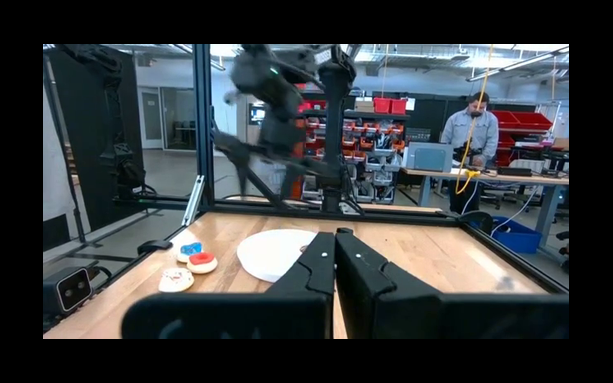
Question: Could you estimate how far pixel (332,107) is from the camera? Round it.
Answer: 67 centimetres.

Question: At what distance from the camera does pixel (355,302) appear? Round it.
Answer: 7 centimetres.

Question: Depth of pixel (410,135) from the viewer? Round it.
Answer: 352 centimetres.

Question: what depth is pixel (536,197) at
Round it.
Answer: 335 centimetres.

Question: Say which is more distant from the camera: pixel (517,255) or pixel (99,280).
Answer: Pixel (517,255).

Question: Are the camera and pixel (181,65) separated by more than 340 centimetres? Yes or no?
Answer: Yes.

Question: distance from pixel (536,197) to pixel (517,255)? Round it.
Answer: 376 centimetres.

